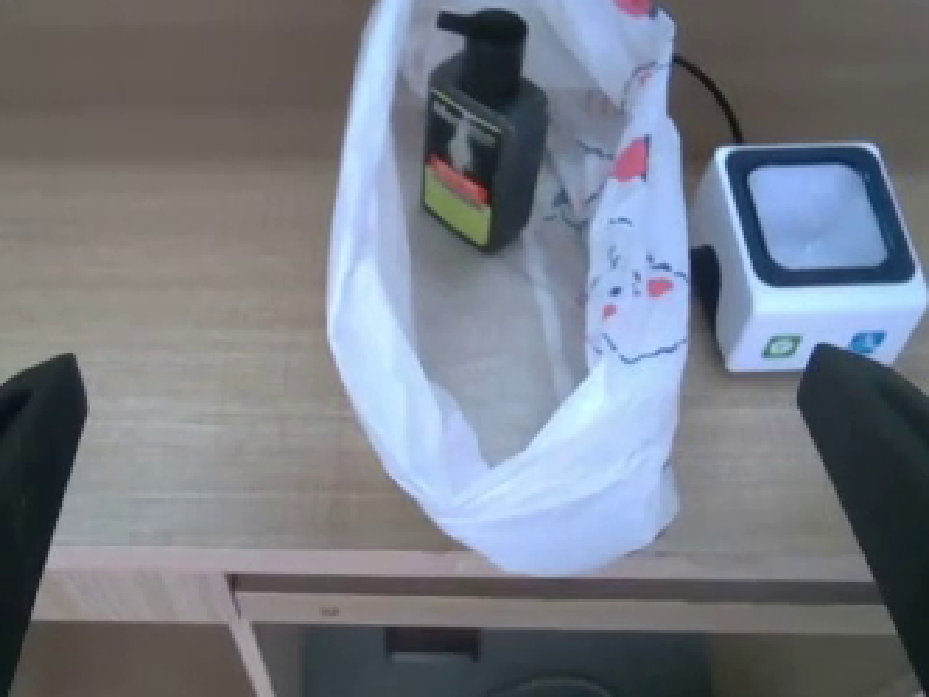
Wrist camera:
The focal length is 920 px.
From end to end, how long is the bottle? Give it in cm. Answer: 13.0
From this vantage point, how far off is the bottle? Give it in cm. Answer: 46.8
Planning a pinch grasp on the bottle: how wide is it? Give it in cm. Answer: 6.5
